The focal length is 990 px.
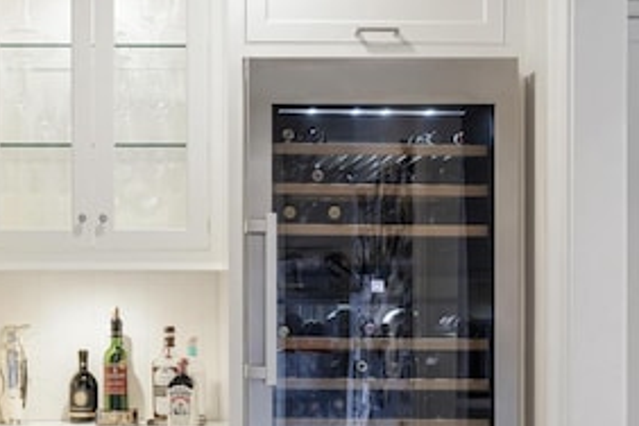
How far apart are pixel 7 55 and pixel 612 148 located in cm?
174

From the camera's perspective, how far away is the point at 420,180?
2.76m

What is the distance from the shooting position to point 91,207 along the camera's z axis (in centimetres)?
294

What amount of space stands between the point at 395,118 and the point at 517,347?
2.28 feet

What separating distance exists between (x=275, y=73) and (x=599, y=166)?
844 mm

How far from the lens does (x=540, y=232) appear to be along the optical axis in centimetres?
264

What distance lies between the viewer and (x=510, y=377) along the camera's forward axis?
2.64 meters

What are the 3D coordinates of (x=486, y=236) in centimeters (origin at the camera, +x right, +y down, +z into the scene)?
(44, 7, 271)

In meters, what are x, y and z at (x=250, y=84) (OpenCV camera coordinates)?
(-0.19, -0.33, 2.65)

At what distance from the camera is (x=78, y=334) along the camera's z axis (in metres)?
3.20

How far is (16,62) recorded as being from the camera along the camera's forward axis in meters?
2.97

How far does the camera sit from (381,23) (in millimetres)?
2802

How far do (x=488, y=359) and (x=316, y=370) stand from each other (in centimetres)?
46

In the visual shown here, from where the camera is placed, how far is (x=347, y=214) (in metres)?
2.73

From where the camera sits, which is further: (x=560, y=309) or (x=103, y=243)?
(x=103, y=243)

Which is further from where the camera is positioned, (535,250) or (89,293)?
(89,293)

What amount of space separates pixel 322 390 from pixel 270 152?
658 millimetres

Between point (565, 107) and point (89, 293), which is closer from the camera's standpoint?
point (565, 107)

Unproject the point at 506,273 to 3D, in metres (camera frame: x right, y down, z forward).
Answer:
(0.49, 0.16, 2.66)

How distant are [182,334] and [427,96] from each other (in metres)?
1.15

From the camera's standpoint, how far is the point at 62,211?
2948 millimetres
